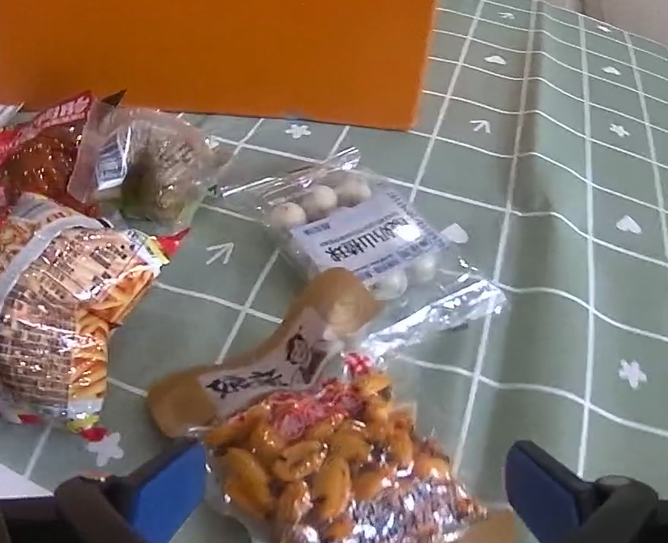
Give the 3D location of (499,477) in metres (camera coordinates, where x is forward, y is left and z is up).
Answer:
(0.181, -0.056, -0.070)

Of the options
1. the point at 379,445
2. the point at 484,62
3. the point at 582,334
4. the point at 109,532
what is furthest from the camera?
the point at 484,62

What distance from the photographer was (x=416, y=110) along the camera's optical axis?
0.296 meters

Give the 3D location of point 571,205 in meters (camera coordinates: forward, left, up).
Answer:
(0.273, -0.120, 0.035)

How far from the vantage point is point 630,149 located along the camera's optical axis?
32.3 centimetres

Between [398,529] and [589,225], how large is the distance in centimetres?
18.5

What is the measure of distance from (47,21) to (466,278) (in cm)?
25.7

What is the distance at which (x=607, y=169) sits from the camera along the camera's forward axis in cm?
30.4

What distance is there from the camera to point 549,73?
1.222ft

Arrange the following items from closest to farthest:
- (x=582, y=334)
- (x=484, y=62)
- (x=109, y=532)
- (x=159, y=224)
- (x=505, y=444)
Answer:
(x=109, y=532) → (x=505, y=444) → (x=582, y=334) → (x=159, y=224) → (x=484, y=62)

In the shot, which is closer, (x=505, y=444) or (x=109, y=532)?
(x=109, y=532)

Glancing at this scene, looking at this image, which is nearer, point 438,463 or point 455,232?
point 438,463

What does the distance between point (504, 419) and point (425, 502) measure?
0.051 metres

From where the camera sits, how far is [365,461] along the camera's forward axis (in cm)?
16.2

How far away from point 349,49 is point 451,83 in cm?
10.5

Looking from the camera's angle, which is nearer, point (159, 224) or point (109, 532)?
point (109, 532)

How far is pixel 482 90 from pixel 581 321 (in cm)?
18.5

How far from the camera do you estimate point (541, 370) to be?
0.209 metres

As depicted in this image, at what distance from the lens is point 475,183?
28.5cm

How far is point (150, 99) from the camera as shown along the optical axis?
30.4cm

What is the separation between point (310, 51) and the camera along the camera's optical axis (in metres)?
0.274

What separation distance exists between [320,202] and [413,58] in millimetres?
92

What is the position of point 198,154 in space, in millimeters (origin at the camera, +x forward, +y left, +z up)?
(238, 58, 50)
